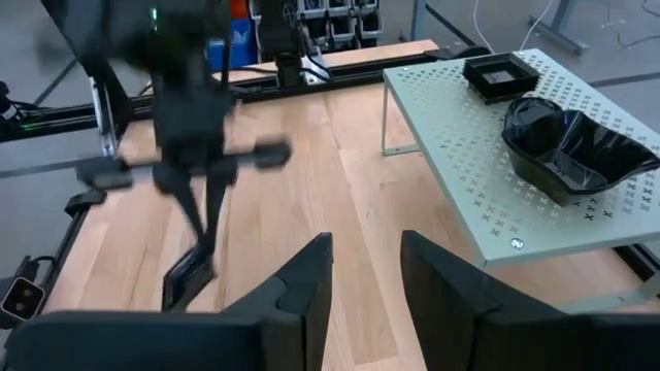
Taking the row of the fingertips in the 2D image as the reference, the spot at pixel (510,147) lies above it.
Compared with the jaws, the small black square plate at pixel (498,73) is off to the right.
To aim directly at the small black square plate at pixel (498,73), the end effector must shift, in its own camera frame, up.
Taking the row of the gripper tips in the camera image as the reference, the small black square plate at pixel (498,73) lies above it.
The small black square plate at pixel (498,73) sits 39.0 cm from the camera.
